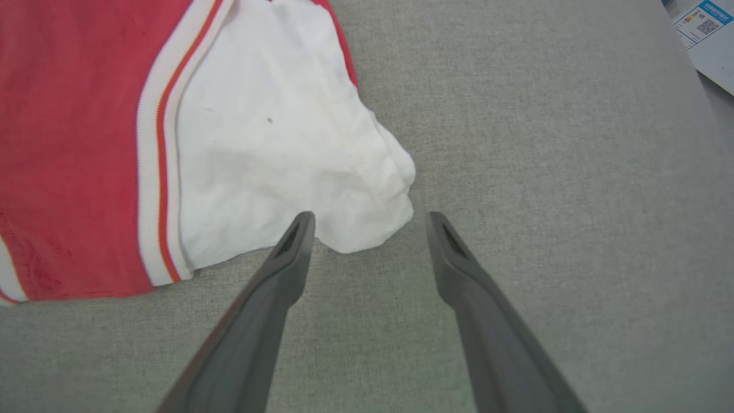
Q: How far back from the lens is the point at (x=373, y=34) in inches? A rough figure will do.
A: 7 inches
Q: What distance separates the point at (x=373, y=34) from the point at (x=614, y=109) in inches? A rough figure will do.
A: 6 inches
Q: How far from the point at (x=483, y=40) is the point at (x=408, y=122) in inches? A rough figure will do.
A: 3 inches
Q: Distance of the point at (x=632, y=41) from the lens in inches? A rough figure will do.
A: 7 inches
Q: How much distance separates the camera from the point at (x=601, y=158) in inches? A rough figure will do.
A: 6 inches
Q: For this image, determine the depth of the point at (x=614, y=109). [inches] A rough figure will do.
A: 7 inches
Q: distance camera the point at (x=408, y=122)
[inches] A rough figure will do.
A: 6 inches
